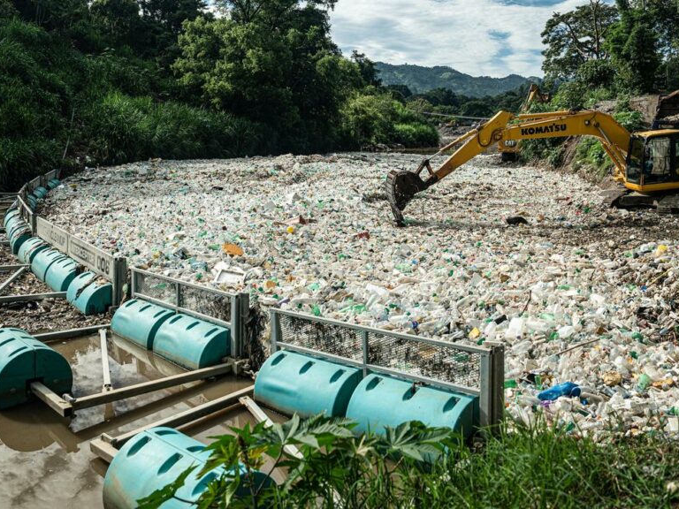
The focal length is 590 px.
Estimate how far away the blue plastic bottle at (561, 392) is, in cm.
416.4
